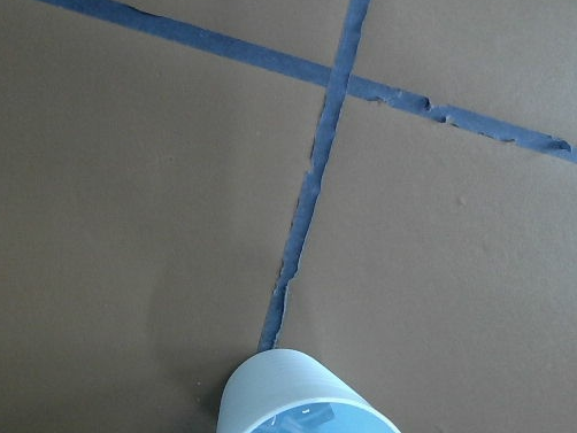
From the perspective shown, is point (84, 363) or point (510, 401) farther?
point (510, 401)

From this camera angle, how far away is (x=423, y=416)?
28.4 centimetres

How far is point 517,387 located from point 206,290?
179 millimetres

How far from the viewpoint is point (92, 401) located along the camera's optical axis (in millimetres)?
252

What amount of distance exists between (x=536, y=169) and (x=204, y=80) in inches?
6.93

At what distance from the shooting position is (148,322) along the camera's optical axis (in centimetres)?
25.3

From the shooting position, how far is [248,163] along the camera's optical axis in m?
0.26

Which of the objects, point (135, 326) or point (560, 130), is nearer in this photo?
point (135, 326)

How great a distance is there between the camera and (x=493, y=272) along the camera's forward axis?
0.929 feet

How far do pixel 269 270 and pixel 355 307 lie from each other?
0.05 m

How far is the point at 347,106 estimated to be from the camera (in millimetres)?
260

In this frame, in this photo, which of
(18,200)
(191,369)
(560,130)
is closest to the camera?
(18,200)

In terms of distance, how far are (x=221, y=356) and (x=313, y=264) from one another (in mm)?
64

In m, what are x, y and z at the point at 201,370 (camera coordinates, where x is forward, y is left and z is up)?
(0.260, 0.042, -0.075)

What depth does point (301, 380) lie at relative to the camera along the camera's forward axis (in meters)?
0.21

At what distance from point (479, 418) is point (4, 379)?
24.3 cm

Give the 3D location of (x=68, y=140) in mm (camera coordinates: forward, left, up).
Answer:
(239, 99, 34)

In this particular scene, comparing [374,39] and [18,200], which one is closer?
[18,200]

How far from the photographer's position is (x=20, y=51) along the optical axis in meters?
0.23

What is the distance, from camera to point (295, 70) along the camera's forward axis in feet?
0.83

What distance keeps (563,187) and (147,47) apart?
8.76 inches

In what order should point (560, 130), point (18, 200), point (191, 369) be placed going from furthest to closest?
point (560, 130) > point (191, 369) > point (18, 200)

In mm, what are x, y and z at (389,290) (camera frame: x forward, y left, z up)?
(274, -51, -38)
